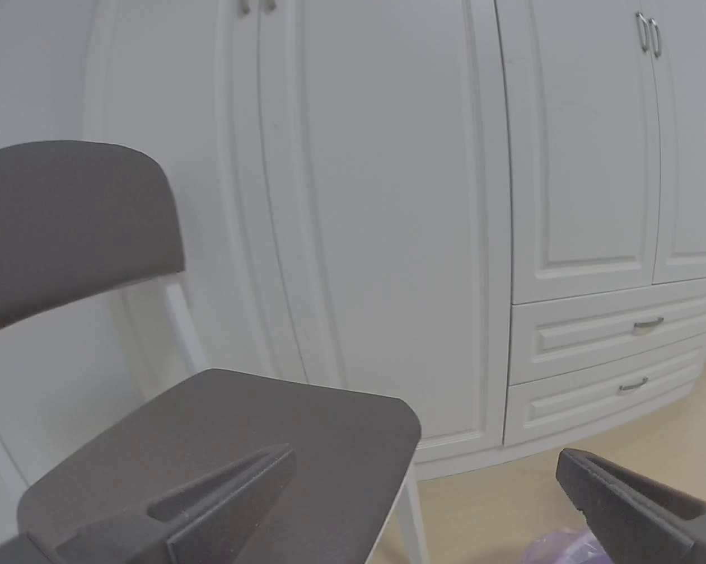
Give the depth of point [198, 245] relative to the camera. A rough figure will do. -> It's about 489 mm away.
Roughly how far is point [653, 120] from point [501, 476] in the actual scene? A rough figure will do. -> Looks like 918 mm.
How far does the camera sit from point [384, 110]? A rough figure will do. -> 423 mm, roughly.
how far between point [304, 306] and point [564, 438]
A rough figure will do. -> 729 mm
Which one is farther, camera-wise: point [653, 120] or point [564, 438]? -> point [564, 438]
